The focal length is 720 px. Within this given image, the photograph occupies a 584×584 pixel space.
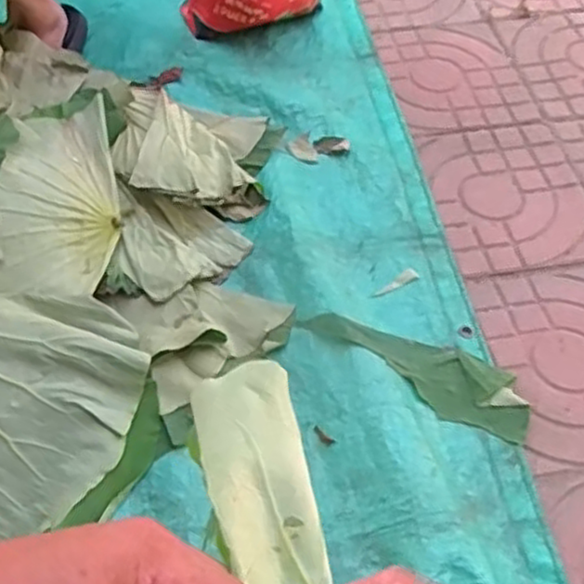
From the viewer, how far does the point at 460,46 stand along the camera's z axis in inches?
53.91

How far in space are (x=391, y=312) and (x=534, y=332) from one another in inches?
7.69

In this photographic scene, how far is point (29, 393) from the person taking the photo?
856 millimetres

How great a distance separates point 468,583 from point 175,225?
61.8 centimetres

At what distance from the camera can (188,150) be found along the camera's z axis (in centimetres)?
112.6

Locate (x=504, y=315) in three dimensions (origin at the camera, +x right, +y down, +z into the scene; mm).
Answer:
(296, 32, 1027)

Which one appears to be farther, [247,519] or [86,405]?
[86,405]

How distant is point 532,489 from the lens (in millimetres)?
884

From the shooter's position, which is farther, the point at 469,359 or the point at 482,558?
the point at 469,359

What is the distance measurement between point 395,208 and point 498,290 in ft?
0.657

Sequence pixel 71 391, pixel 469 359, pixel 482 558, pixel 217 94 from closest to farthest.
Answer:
1. pixel 482 558
2. pixel 71 391
3. pixel 469 359
4. pixel 217 94

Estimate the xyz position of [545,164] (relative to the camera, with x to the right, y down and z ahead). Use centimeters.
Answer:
(41.1, -20.7, 119.3)

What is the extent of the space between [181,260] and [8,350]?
10.83 inches

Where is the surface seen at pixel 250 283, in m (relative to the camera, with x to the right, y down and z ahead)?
(-0.061, -0.012, 1.043)

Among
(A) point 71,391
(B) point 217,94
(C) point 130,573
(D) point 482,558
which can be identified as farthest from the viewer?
(B) point 217,94

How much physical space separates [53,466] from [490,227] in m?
0.718

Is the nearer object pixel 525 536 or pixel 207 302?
pixel 525 536

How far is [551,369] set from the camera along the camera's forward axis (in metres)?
0.973

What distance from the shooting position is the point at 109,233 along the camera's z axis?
1.014 m

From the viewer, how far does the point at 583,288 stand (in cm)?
105.7

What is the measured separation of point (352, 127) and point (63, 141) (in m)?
0.475

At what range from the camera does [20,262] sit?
3.088 feet

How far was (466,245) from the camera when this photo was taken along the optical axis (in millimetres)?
1098
